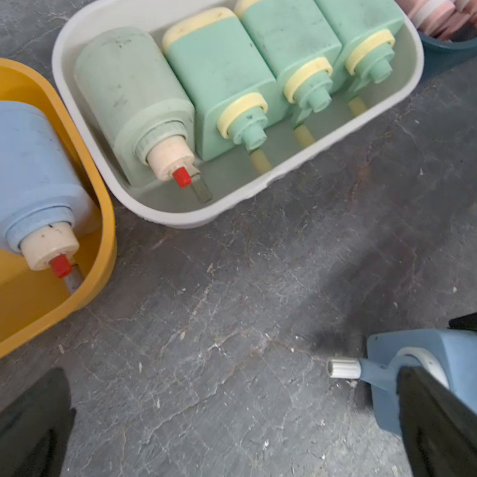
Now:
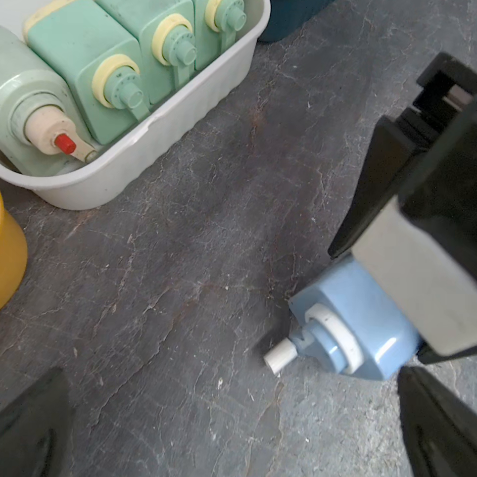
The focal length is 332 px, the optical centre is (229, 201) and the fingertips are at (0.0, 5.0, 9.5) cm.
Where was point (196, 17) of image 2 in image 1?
[338, 59]
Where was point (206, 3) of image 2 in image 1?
[354, 48]
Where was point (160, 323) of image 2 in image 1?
[221, 365]
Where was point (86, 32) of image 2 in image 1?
[228, 63]
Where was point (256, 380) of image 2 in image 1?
[300, 454]
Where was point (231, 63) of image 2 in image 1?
[362, 124]
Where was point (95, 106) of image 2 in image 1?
[213, 133]
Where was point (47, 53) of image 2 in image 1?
[185, 75]
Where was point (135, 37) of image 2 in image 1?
[274, 76]
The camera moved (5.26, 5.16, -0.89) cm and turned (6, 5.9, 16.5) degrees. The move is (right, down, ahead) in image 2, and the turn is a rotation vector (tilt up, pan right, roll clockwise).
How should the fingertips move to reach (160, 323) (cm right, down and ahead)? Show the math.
Same point in image 1: (221, 365)
Lens distortion: small
Without the rotation = (221, 365) rotated by (-6, -5.9, -16.5) degrees = (241, 411)
Parallax in y = 411 - 323 = 88 px
Pixels from centre = 411 - 201 = 210 px
Depth = (focal length * move down - pixels from centre * move ahead) / parallax = (332 * 5.16 - 210 * (-0.89)) / 88 = (1713.12 - (-186.9)) / 88 = 1900.02 / 88 = 21.6 cm
Right of the camera ≈ -4.5 cm
Down from the camera ≈ 7.4 cm
From the fingertips = (right, down, depth) - fingertips = (-4.5, 7.4, 21.6) - (0.0, 5.0, 9.5) = (-4.5, 2.4, 12.1) cm
If I closed now, would that point be between the fingertips? no
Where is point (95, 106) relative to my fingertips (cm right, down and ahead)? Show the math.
Same point in image 1: (213, 133)
Lens distortion: small
Without the rotation = (213, 133) rotated by (-6, -5.9, -16.5) degrees = (166, 180)
Parallax in y = 180 - 106 = 74 px
Pixels from centre = 180 - 201 = -21 px
Depth = (focal length * move down - pixels from centre * move ahead) / parallax = (332 * 5.16 - (-21) * (-0.89)) / 74 = (1713.12 - 18.69) / 74 = 1694.43 / 74 = 22.9 cm
Right of the camera ≈ -9.3 cm
Down from the camera ≈ -6.1 cm
From the fingertips = (right, down, depth) - fingertips = (-9.3, -6.1, 22.9) - (0.0, 5.0, 9.5) = (-9.3, -11.1, 13.4) cm
If I closed now, would that point be between the fingertips? no
